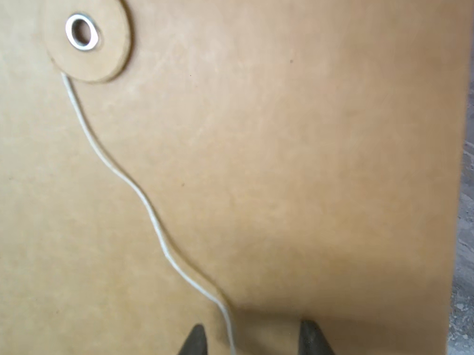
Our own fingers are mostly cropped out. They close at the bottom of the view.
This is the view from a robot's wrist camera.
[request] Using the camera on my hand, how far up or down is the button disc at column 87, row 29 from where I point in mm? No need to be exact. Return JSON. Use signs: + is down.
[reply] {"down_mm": -80}
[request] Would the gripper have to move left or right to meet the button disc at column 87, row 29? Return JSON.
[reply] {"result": "left"}
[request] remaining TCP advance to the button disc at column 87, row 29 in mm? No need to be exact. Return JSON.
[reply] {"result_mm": 22}
